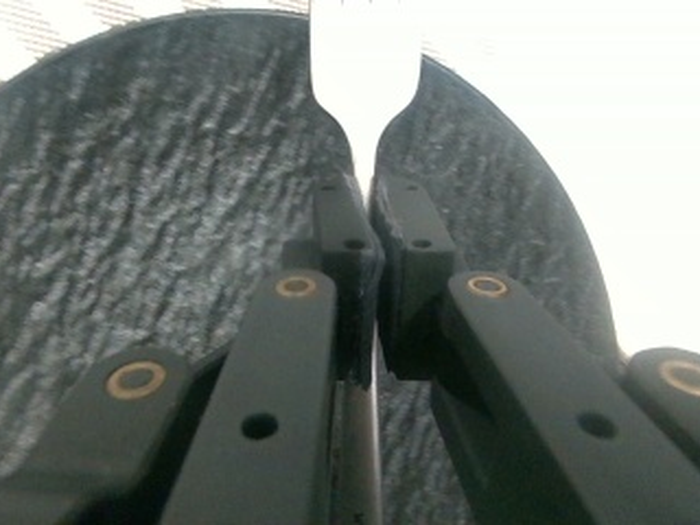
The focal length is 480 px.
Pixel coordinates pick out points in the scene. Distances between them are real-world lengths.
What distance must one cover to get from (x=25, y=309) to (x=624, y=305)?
187mm

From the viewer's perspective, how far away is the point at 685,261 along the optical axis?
0.17 meters

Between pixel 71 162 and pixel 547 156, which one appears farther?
pixel 547 156

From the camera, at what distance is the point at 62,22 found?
0.14 m

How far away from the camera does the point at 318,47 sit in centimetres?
11.9

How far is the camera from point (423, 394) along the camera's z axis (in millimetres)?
142

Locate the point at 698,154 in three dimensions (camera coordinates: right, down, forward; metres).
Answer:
(0.125, -0.039, 0.174)

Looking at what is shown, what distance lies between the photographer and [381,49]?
119 mm

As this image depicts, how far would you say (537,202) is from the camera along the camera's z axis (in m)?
0.14

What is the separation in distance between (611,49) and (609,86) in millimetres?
13

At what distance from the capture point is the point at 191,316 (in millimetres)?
134

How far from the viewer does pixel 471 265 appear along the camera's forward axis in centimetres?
14.3

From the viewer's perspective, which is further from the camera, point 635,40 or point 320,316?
point 635,40

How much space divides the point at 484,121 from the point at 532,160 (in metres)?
0.02

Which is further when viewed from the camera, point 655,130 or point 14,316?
point 655,130

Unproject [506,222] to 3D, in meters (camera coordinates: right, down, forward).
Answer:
(0.046, -0.012, 0.143)

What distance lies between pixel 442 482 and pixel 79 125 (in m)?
0.14
